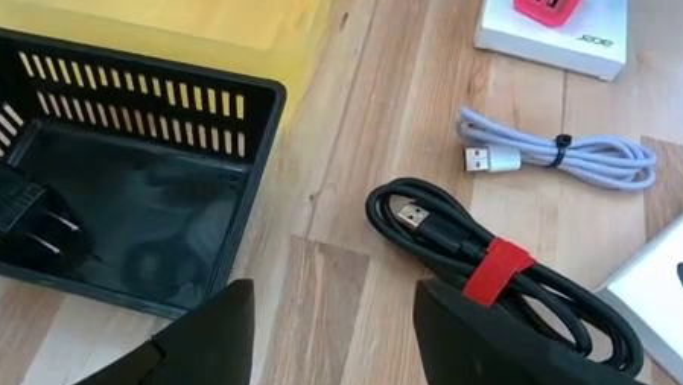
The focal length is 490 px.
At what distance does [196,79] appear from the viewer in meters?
0.22

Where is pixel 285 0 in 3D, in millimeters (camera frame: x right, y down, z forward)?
(-38, -126, 328)

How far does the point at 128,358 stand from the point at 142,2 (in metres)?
0.31

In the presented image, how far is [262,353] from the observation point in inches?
8.36

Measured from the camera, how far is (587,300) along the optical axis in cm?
21.3

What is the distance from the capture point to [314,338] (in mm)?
218

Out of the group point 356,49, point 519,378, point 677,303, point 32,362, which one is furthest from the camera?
point 356,49

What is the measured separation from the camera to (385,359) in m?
0.22

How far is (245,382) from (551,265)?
0.20m

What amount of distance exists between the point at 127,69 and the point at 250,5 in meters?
0.13

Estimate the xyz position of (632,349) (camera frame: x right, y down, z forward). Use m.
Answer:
(0.116, 0.063, 0.205)

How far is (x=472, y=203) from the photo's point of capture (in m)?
0.26

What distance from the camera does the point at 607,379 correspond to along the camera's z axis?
0.215 ft

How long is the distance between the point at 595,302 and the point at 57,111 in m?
0.27

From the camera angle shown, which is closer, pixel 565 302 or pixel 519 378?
pixel 519 378

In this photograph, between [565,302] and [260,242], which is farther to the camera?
[260,242]

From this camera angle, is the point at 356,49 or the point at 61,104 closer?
the point at 61,104

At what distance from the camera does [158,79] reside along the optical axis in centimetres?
22.2

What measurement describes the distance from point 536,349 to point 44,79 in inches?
9.92

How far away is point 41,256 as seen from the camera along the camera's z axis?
0.21 metres

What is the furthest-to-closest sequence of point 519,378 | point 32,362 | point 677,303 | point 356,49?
point 356,49
point 677,303
point 32,362
point 519,378

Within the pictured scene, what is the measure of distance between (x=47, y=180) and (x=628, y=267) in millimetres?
285

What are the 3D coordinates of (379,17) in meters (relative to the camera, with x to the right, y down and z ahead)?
(0.023, -0.113, 0.327)
